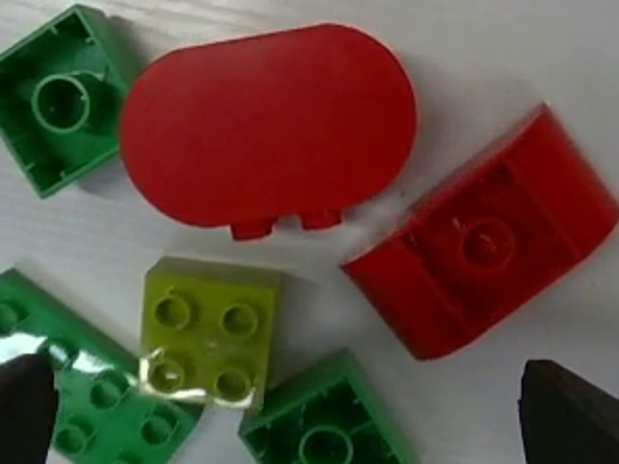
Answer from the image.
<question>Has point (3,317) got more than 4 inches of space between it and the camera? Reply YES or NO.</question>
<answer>YES</answer>
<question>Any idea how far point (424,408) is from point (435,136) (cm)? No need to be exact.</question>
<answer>7 centimeters</answer>
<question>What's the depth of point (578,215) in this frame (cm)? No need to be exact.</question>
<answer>18 centimeters</answer>
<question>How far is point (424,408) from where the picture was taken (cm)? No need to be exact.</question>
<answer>22 centimeters</answer>
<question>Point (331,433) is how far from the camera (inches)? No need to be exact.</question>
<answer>8 inches</answer>
